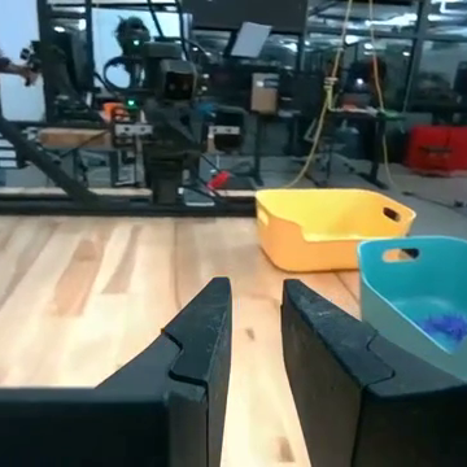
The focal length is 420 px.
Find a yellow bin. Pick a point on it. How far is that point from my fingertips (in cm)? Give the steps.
Where the fingertips would meet: pixel (265, 303), depth ≈ 10.9 cm
Yellow bin: pixel (314, 222), depth ≈ 66.8 cm
Ahead = object depth − fingertip depth = 66.8 − 10.9 = 55.9 cm
Right of the fingertips ≈ 13.2 cm
Down from the fingertips ≈ -3.3 cm
Straight-line distance = √(ahead² + right² + down²) = √(55.9² + 13.2² + (-3.3)²) = 57.5 cm
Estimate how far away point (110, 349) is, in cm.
38.5
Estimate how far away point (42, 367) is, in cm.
35.7
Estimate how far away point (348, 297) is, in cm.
50.1
